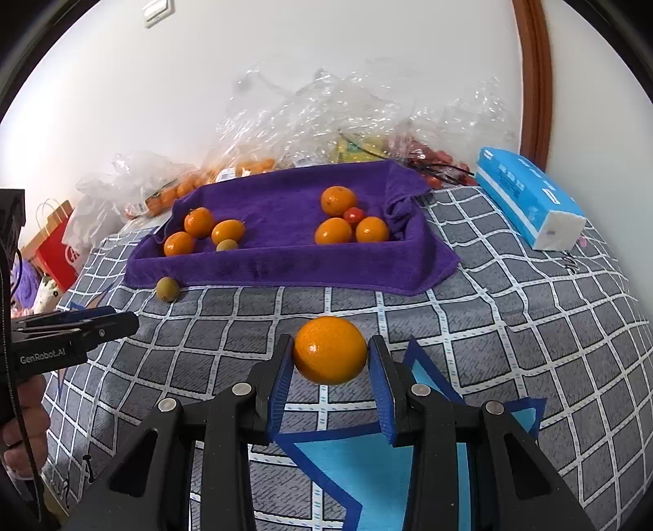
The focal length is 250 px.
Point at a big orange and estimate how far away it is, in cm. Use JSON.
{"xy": [336, 199], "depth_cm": 27.5}
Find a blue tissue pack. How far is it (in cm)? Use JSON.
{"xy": [536, 205], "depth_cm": 18.9}
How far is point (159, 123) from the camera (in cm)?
41.0
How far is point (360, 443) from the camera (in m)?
0.119
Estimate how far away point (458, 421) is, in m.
0.065
